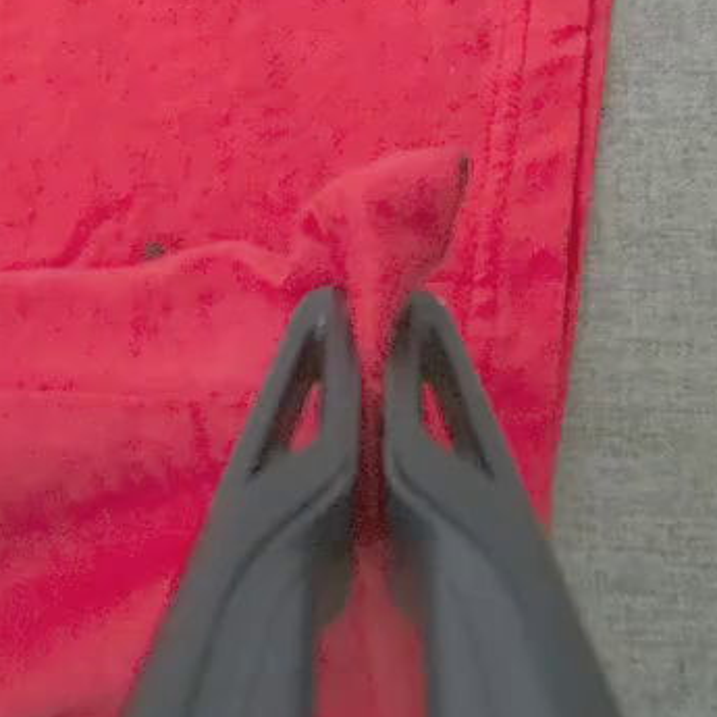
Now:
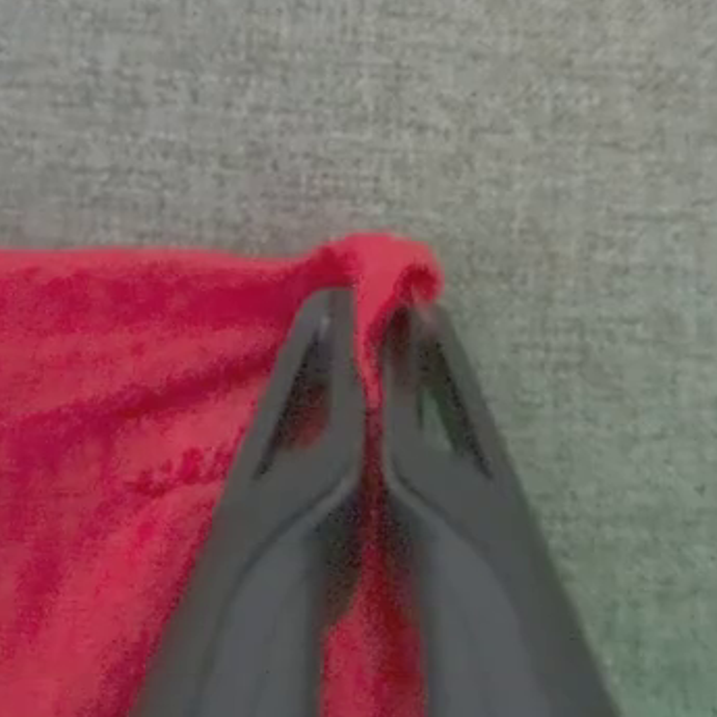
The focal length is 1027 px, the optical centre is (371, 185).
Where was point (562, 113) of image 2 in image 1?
out of view
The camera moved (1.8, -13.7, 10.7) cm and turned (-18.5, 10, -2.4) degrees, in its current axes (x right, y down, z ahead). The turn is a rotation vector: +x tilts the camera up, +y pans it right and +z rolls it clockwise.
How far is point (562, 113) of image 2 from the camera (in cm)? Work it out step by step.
In image 1: out of view, so can't triangulate
Depth ~ 11.0 cm
